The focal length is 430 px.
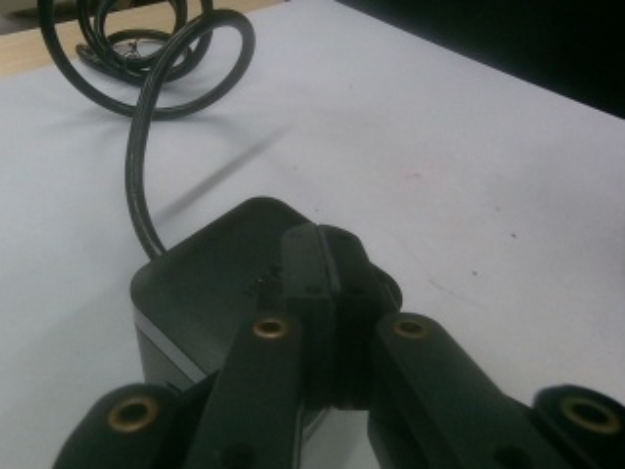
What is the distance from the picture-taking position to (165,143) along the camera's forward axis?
238mm

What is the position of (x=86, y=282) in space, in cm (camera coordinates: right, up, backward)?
(-9.2, -2.0, -16.6)

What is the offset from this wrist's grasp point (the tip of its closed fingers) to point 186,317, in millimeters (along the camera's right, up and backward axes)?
(-31, -13, 11)

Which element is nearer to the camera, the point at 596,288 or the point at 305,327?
the point at 305,327

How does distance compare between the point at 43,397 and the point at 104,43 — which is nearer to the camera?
the point at 43,397

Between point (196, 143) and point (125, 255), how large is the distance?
0.091 meters

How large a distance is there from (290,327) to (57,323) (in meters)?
0.123

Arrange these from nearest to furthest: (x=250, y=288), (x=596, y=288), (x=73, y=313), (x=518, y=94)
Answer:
(x=250, y=288) → (x=73, y=313) → (x=596, y=288) → (x=518, y=94)

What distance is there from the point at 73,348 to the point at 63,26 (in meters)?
0.295

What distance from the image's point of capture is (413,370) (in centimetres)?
6.3

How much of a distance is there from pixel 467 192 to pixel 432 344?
0.715ft

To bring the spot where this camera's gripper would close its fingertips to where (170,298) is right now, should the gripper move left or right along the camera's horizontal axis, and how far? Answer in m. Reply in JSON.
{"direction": "left", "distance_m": 0.036}

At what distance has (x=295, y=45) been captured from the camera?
0.366 meters

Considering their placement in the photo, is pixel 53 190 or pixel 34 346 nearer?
pixel 34 346

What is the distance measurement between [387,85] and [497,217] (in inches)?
6.01

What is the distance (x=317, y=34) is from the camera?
0.393 metres

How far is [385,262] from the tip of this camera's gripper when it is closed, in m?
0.105

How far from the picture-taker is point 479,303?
0.681 feet

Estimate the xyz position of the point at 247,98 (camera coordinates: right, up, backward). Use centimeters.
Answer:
(-4.6, 9.4, -29.0)

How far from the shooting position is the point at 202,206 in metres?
0.210

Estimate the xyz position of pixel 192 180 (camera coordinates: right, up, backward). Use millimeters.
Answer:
(-64, 29, -221)

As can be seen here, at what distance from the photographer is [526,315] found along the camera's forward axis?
209 mm

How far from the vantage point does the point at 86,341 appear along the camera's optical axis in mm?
150

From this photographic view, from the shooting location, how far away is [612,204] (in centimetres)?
29.4

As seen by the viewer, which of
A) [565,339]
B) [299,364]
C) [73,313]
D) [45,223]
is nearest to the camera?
[299,364]

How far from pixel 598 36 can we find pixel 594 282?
331 millimetres

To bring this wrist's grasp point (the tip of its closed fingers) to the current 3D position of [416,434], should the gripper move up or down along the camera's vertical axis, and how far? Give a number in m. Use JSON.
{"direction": "down", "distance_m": 0.019}
